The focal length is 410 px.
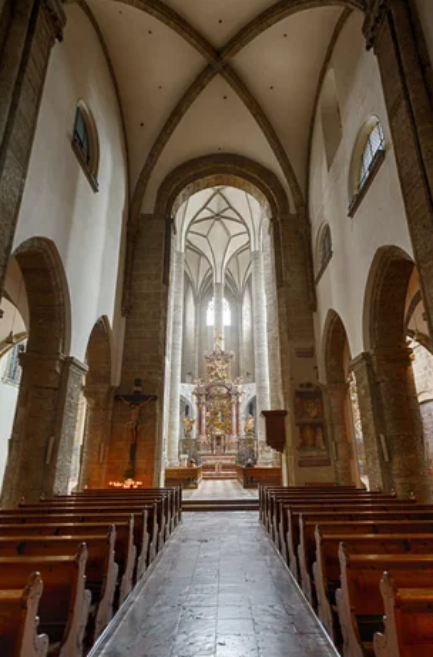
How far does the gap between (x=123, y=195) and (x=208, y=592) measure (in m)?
11.4

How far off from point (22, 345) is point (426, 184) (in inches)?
639

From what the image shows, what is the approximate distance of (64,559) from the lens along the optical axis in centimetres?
262

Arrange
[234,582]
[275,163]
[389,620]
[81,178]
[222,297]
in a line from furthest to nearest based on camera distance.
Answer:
[222,297], [275,163], [81,178], [234,582], [389,620]

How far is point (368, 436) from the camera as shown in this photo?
8.31 m

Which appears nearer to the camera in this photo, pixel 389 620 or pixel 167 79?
pixel 389 620

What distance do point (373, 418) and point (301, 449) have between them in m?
3.92

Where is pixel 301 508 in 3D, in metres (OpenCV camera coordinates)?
(1.11, 2.32, 5.40)

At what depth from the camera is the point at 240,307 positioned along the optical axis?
35.7m

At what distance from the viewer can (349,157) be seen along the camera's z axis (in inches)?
370

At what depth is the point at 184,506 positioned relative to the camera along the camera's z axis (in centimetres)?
1048

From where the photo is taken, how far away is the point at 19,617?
75.7 inches

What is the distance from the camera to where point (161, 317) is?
13.0 metres

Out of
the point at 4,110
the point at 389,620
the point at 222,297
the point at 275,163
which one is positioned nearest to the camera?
the point at 389,620

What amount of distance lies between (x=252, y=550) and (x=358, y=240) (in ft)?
21.0

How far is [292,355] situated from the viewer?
12630mm

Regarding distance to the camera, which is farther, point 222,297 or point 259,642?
point 222,297

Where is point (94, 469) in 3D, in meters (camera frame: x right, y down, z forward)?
(-3.25, 3.76, 11.27)

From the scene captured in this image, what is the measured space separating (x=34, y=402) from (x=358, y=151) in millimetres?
8707

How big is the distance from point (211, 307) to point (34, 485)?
27.6 meters

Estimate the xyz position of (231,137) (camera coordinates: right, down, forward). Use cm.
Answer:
(53, -670, 1422)

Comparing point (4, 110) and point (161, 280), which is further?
point (161, 280)

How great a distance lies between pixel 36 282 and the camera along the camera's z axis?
8108 mm
